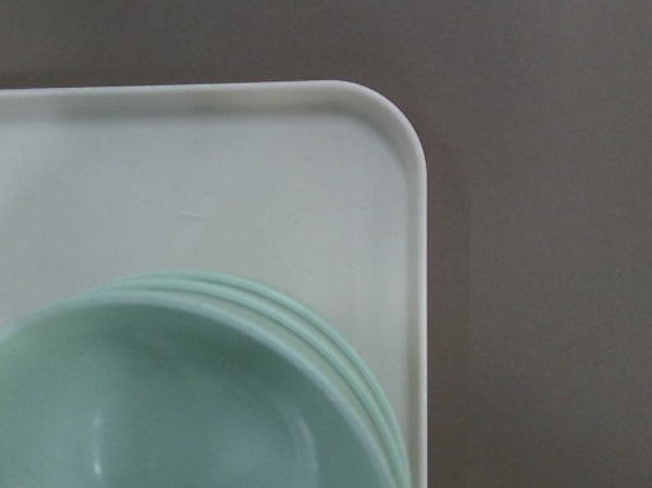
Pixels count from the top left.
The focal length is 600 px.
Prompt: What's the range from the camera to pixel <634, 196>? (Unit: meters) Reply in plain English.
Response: I'd say 0.213 metres.

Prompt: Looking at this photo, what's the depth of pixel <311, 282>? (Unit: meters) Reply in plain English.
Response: Approximately 0.228 metres.

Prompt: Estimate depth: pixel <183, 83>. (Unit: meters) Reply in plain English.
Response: Pixel <183, 83> sits about 0.227 metres away.

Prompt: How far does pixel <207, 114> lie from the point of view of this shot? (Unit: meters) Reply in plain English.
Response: I'd estimate 0.226 metres.

